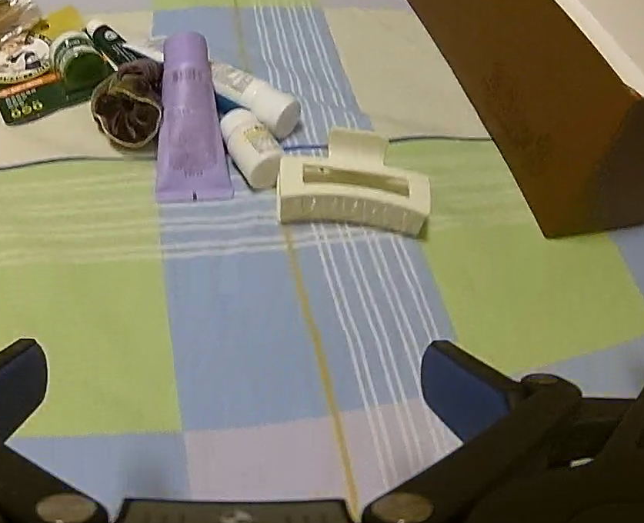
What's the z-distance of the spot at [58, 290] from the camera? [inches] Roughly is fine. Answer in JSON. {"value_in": 10}
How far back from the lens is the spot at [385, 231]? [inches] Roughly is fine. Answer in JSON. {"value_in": 13}
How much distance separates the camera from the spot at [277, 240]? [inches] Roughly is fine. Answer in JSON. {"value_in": 12}
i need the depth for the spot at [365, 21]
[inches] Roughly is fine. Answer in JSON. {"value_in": 18}
